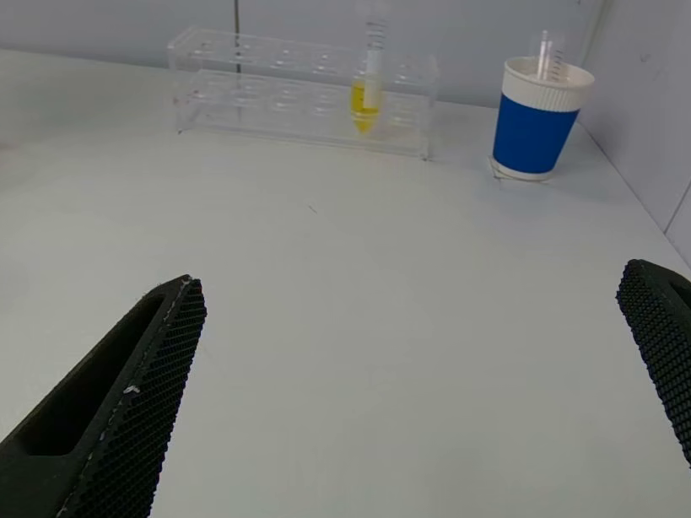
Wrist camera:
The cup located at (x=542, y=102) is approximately six centimetres in width.
